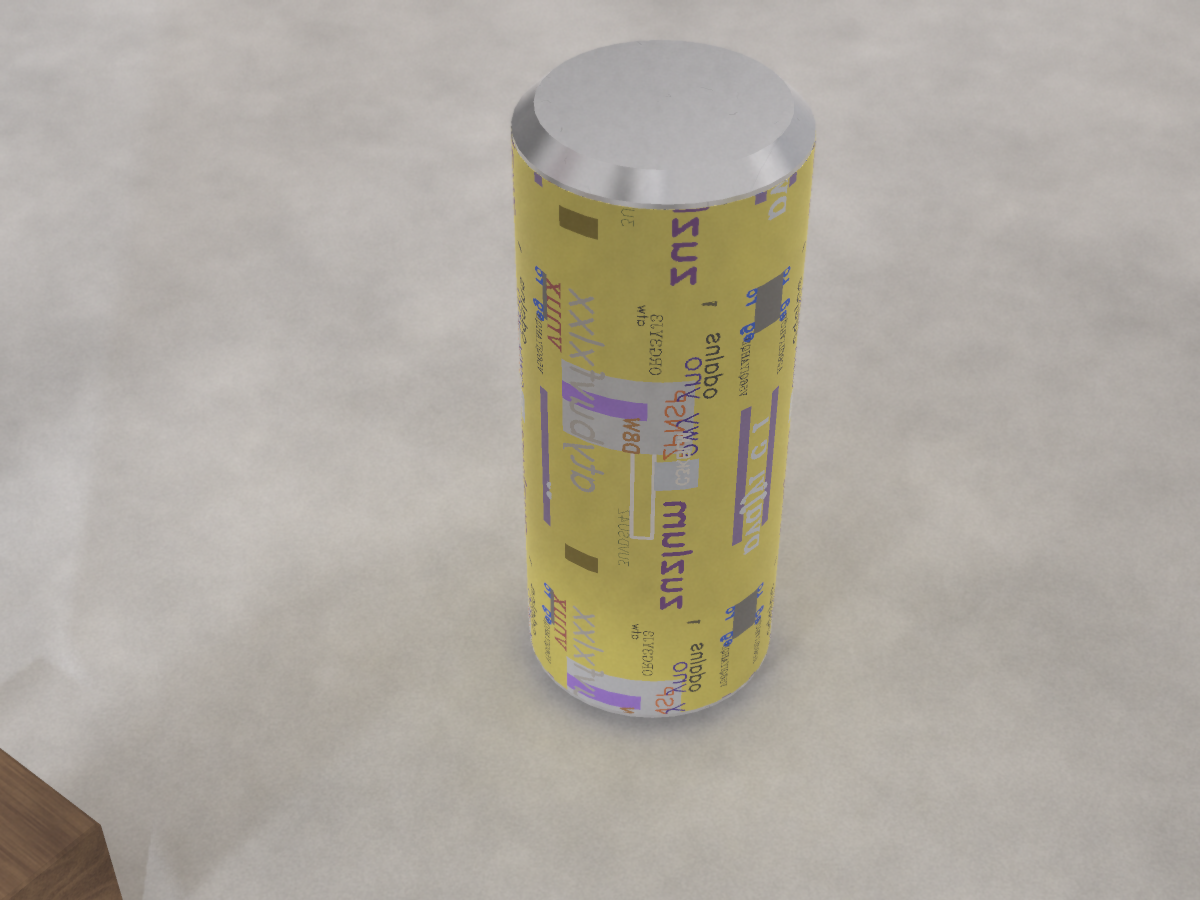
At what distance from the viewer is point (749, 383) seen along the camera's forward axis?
0.319 meters

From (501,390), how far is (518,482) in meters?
0.036

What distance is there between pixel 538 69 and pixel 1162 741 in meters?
0.321

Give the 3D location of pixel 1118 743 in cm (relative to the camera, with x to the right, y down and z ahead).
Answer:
(10.8, 6.1, 37.0)

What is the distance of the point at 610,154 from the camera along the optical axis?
0.959ft

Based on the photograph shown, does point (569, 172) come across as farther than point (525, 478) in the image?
No

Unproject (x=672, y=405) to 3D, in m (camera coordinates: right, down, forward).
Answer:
(0.013, -0.008, 0.315)

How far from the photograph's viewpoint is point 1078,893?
34.2 cm

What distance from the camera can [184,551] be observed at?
0.414 metres

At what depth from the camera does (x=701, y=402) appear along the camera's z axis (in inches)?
12.45

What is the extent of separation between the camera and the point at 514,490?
430mm

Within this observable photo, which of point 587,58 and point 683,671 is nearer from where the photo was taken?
point 587,58

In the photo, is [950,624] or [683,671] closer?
[683,671]

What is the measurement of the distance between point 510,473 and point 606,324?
0.439ft

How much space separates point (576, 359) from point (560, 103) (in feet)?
0.147

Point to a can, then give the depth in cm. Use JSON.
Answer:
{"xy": [657, 364], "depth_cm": 30.9}

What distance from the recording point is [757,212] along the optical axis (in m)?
0.295

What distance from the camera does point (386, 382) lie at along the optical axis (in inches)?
18.20
